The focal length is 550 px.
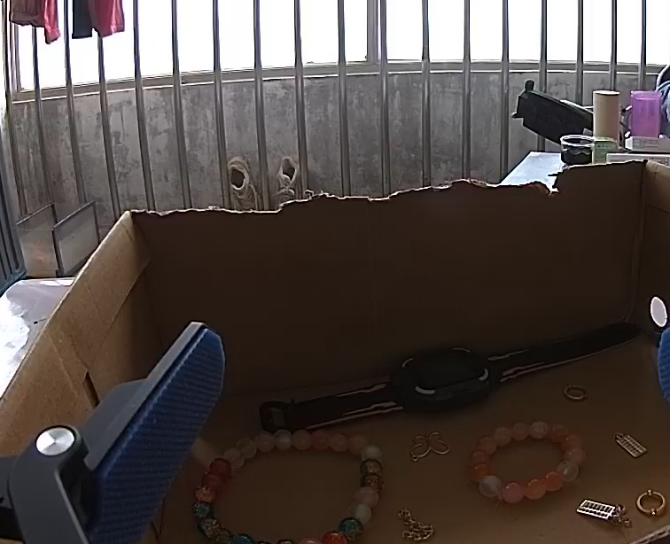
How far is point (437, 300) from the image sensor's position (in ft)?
1.06

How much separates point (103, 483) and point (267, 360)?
0.24m

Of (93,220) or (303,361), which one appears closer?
(303,361)

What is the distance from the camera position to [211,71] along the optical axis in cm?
184.1

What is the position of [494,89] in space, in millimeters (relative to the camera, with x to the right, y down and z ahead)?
(586, -676, 1879)

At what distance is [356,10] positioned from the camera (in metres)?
1.79

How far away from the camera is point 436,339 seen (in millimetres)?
332

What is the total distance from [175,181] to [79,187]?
15.77 inches

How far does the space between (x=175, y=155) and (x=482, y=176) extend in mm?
1175

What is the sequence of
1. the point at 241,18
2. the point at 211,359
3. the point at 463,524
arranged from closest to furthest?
1. the point at 211,359
2. the point at 463,524
3. the point at 241,18

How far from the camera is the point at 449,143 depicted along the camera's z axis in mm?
1976

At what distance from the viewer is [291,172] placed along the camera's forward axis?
2022 mm

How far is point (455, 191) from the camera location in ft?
0.99

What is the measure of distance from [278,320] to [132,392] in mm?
214

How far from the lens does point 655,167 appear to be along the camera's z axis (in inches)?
11.79

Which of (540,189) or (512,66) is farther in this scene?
(512,66)

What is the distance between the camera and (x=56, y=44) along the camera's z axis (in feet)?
5.66

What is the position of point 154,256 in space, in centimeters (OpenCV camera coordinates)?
(-10.0, -0.6, 29.0)

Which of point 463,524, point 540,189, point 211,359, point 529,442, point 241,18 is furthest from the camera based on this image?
point 241,18

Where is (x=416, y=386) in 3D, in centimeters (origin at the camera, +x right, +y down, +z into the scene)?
(4.4, 6.6, 30.5)

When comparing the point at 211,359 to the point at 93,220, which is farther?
the point at 93,220

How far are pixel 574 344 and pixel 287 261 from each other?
7.77 inches

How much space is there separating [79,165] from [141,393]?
2082 millimetres
